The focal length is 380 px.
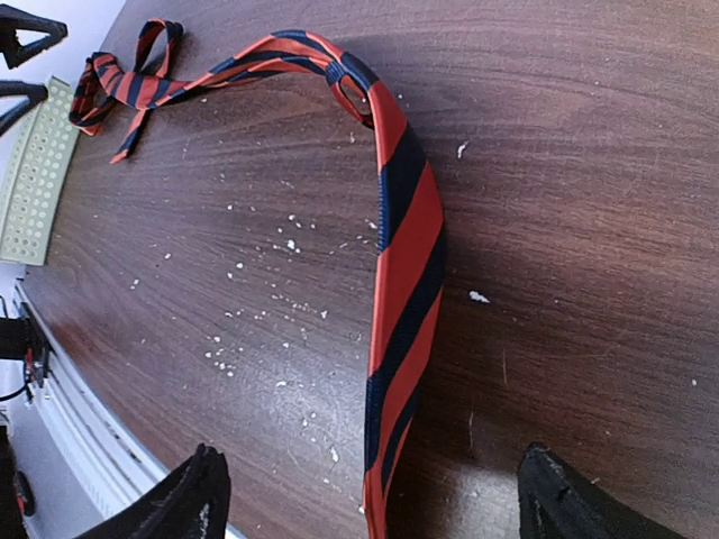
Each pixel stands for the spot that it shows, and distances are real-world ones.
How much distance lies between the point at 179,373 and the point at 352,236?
158mm

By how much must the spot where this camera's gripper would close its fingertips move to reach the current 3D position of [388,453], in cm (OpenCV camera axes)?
(0.7, 1.1, 3.2)

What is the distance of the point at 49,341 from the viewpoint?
1.253 feet

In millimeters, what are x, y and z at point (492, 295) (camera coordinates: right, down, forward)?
(53, 12, 153)

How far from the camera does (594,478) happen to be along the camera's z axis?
0.390 ft

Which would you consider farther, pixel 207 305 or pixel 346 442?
pixel 207 305

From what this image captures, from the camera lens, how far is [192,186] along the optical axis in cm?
25.9

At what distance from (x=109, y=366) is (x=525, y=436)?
1.102 feet

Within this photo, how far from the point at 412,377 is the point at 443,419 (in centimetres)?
3.0

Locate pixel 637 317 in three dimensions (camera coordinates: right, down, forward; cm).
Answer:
(10.8, 2.0, 12.4)

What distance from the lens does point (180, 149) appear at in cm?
27.9

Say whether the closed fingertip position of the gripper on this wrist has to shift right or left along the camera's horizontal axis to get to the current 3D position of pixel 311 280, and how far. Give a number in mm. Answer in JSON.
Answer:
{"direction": "left", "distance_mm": 29}

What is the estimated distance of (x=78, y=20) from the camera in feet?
1.580

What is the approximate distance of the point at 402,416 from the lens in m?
0.138

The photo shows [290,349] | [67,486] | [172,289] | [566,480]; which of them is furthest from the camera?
[67,486]

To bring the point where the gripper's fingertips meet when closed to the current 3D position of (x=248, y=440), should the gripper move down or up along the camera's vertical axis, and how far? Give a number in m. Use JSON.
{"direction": "down", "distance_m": 0.046}

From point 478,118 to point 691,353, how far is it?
0.466 feet

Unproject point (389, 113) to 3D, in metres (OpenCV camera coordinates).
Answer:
(0.009, -0.056, 0.131)

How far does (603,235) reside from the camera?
0.442ft

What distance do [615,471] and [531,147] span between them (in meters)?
0.144

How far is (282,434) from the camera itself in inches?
7.46

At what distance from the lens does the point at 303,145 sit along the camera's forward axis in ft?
0.704

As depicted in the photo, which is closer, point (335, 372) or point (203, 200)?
point (335, 372)

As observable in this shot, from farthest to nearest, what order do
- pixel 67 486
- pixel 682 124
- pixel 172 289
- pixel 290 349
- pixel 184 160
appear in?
pixel 67 486 > pixel 184 160 > pixel 172 289 > pixel 290 349 > pixel 682 124

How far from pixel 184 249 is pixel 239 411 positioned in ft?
0.397

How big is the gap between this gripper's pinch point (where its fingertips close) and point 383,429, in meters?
0.024

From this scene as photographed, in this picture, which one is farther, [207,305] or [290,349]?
[207,305]
